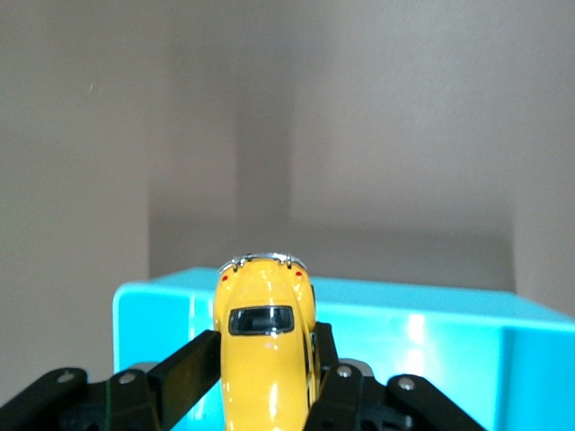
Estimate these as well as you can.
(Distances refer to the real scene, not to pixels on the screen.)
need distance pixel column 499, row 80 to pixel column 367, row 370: about 27.5cm
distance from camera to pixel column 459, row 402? about 31.2cm
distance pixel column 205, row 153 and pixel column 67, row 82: about 16.4cm
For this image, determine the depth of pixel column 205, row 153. about 33.2cm
